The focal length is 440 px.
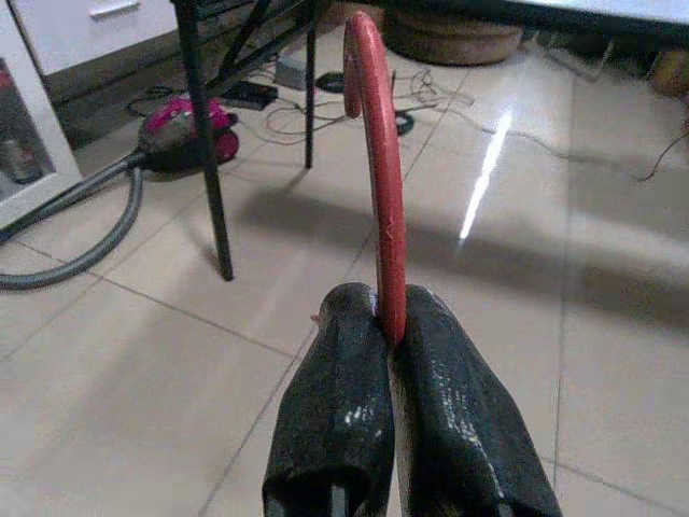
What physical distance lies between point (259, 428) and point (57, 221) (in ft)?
2.835

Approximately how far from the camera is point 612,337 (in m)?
1.010

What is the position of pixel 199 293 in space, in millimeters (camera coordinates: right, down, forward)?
(-361, 84, 1054)

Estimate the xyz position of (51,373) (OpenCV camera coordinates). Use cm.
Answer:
(-61.6, 23.7, 89.5)

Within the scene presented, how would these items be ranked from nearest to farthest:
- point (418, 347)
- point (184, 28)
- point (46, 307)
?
point (418, 347) → point (184, 28) → point (46, 307)

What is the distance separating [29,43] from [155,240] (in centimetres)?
54.9

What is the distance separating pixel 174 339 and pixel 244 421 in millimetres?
256

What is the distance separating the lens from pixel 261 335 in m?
0.976

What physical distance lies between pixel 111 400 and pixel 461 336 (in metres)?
0.967

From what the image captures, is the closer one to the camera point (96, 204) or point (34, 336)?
point (34, 336)

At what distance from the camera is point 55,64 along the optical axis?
1.109m

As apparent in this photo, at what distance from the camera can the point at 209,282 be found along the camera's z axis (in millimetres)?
1076

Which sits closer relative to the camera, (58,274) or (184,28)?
(184,28)

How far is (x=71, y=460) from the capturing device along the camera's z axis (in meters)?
0.784

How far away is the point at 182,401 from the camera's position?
0.866 meters

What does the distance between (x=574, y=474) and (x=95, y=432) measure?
2.956ft

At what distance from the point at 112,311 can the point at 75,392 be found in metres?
0.200

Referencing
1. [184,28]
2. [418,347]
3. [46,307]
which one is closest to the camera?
[418,347]

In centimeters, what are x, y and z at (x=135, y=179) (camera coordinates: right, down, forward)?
(-63.6, -23.8, 129.1)

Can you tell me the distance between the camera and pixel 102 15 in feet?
3.840

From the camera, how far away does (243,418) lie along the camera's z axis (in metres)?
0.848

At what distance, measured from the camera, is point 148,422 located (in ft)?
2.736

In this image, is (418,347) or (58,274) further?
(58,274)
